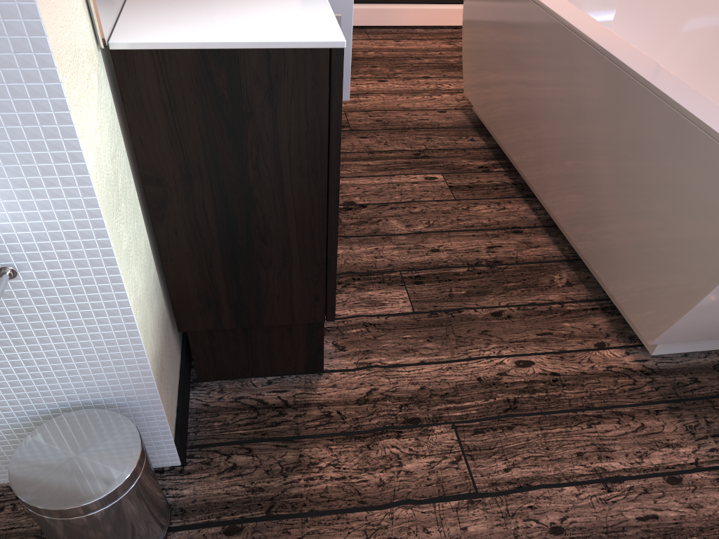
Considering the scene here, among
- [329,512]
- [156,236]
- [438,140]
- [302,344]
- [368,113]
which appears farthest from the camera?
[368,113]

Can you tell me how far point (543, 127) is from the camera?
6.85 ft

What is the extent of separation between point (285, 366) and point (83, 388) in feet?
1.80

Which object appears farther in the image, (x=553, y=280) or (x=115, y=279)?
(x=553, y=280)

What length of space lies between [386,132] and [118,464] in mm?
2054

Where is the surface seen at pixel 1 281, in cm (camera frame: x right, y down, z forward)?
(-52, -2, 90)

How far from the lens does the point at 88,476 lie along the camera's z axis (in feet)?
3.44

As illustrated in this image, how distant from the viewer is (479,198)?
2.36 m

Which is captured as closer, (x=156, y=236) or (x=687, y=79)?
(x=156, y=236)

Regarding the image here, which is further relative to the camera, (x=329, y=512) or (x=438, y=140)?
(x=438, y=140)

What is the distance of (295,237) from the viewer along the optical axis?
1.28 metres

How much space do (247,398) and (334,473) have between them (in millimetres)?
306

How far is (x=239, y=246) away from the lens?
4.17 ft

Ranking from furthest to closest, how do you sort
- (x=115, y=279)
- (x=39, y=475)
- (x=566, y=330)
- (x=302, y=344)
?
(x=566, y=330) > (x=302, y=344) > (x=39, y=475) > (x=115, y=279)

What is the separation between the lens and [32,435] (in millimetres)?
1103

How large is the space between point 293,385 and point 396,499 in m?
0.40

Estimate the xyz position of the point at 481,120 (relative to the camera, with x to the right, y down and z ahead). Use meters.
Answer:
(0.56, -0.80, 2.85)

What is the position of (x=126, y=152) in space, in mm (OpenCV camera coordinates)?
(-406, -247, 1082)

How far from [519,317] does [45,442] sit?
1.28 m

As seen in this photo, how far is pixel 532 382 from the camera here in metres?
1.65

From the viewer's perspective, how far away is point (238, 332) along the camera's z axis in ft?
4.85

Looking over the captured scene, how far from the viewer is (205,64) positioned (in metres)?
1.00

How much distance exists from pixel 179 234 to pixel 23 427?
0.49 m
